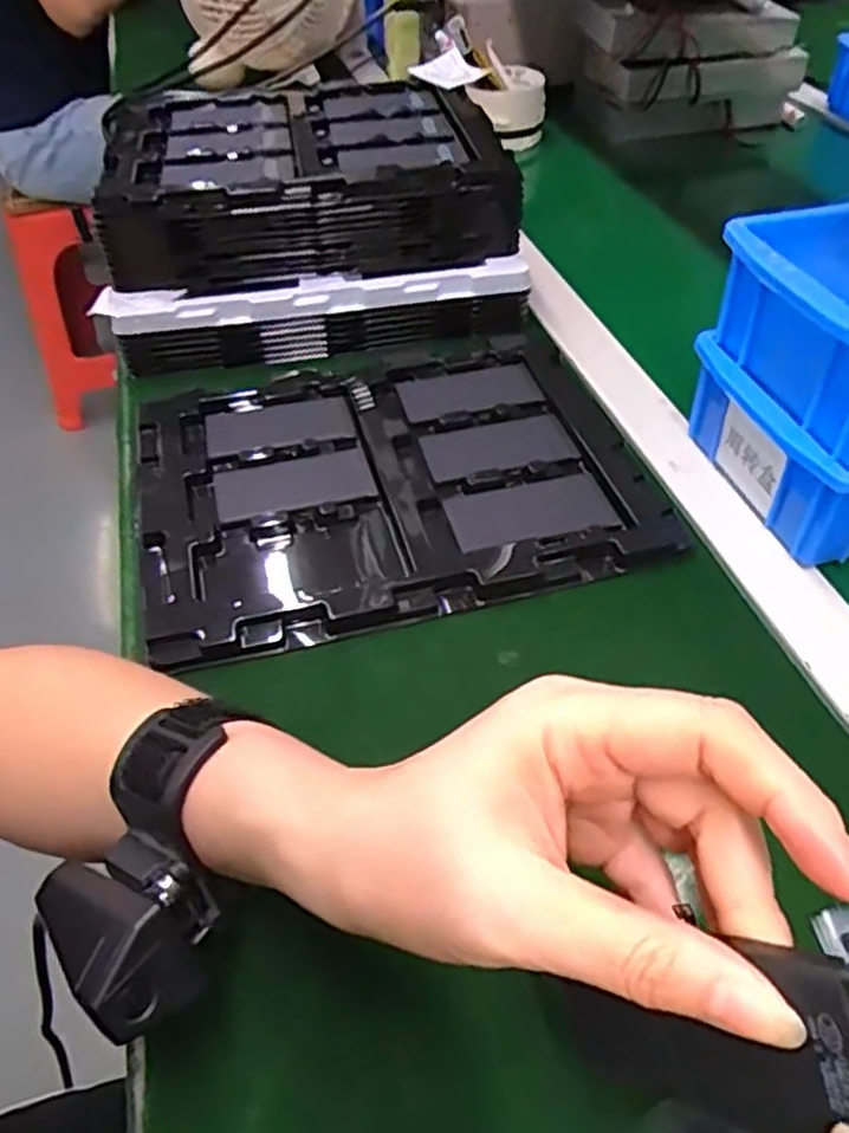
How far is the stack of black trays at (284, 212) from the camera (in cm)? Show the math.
Edges: (96, 231), (522, 206)
Physical span ≈ 31.5 cm
Span in the image = √((522 − 96)² + (231 − 206)²) = 427 px
Focal length ≈ 790 px
Distance from the camera = focal length × physical span / span in the image = 790 × 31.5 / 427 = 58.3 cm
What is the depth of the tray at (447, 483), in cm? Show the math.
Edges: (141, 613), (672, 507)
Physical span ≈ 31.6 cm
Span in the image = √((672 − 141)² + (613 − 507)²) = 541 px
Distance from the camera = focal length × physical span / span in the image = 790 × 31.6 / 541 = 46.1 cm
